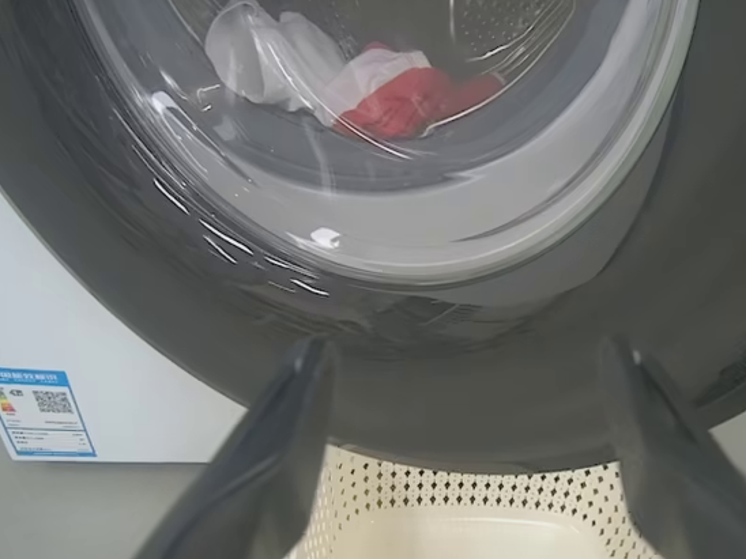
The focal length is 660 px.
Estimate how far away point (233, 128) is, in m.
0.43
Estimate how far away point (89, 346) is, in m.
0.50
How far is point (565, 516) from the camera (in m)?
0.62
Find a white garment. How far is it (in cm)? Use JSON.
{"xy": [278, 61], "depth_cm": 46.8}
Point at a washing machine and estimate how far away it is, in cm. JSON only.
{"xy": [452, 68], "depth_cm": 48.9}
